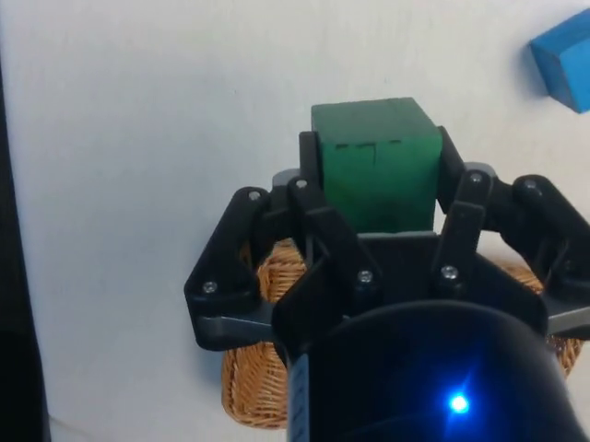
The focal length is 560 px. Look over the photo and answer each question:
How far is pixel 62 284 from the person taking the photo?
1.634ft

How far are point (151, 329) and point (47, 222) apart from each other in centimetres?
13.4

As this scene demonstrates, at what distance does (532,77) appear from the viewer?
43.3 centimetres

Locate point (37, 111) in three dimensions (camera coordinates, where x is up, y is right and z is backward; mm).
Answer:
(90, -196, -428)

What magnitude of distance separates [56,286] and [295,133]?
252 millimetres

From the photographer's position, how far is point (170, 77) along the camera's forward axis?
0.420 metres

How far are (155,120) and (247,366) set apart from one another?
22.7 centimetres

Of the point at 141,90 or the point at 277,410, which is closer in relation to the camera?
the point at 141,90

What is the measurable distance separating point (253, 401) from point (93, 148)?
0.857ft

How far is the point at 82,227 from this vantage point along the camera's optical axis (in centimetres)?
47.4

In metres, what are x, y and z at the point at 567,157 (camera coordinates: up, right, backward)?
(0.060, 0.223, -0.466)

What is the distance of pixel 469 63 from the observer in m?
0.426

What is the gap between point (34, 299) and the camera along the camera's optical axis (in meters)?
0.504

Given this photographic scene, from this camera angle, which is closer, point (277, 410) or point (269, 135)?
point (269, 135)

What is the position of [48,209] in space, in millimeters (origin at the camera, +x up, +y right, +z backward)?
(18, -205, -465)

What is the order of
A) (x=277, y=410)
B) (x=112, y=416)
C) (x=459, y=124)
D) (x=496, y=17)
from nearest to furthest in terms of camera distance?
1. (x=496, y=17)
2. (x=459, y=124)
3. (x=277, y=410)
4. (x=112, y=416)

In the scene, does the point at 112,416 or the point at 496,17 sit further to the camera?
the point at 112,416

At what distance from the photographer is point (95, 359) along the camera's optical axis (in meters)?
0.537

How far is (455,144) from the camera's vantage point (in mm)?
455

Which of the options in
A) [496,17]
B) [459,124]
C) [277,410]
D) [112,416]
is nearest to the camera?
[496,17]

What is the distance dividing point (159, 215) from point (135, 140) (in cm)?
6.6

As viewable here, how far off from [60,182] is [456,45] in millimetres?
326

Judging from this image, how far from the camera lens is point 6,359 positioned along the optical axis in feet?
1.730
